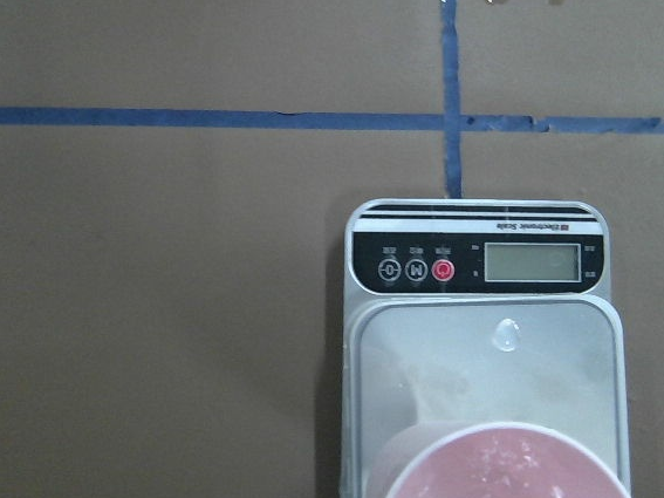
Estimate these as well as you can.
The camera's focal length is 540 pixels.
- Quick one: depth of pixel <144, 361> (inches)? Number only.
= 11.7
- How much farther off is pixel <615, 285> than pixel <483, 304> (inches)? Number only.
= 1.7
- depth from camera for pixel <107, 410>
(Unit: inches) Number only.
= 11.6
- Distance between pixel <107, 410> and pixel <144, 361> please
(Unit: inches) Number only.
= 1.3
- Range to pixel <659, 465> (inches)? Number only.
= 12.5
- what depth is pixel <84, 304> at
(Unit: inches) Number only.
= 11.8
